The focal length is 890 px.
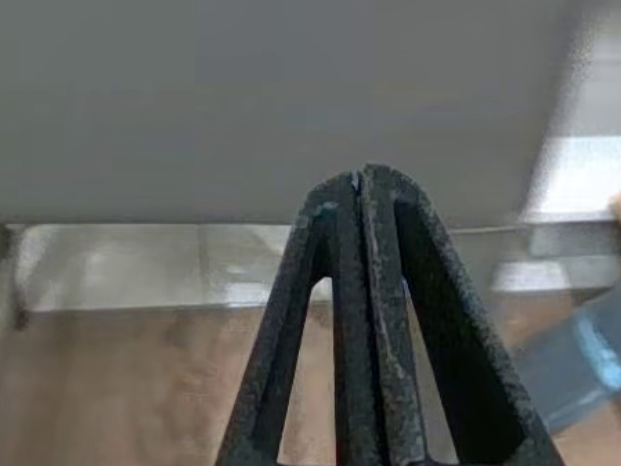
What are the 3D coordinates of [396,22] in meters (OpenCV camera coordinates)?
(0.032, -0.076, 0.323)

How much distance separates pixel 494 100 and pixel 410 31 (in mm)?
48

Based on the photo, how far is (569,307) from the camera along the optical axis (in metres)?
1.121

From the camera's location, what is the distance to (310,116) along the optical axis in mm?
349

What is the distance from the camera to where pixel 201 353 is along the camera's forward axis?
1032 mm

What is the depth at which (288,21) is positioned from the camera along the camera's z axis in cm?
31.9

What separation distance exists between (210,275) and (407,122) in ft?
2.605

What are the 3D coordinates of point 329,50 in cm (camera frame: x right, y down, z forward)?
(0.8, -6.7, 32.8)

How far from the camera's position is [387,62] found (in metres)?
0.334

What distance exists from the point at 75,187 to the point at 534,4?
0.194m

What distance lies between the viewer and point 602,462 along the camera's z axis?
95.1 centimetres

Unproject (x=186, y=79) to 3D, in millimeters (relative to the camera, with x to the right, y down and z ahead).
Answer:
(-46, -58, 333)

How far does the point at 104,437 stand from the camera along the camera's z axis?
938mm

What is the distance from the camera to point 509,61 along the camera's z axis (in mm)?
337

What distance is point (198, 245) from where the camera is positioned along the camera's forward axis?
1164 millimetres
